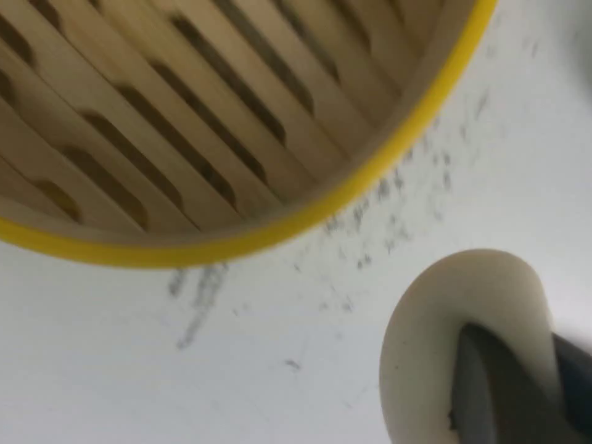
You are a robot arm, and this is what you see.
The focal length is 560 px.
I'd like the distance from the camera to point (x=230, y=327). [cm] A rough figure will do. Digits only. 24
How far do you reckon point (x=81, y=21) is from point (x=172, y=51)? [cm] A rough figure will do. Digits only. 3
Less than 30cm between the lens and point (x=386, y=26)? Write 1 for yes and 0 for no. 1
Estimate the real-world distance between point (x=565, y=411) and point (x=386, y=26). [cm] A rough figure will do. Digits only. 14
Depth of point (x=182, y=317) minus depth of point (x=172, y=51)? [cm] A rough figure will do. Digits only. 5
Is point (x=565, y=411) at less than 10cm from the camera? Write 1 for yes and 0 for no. 1
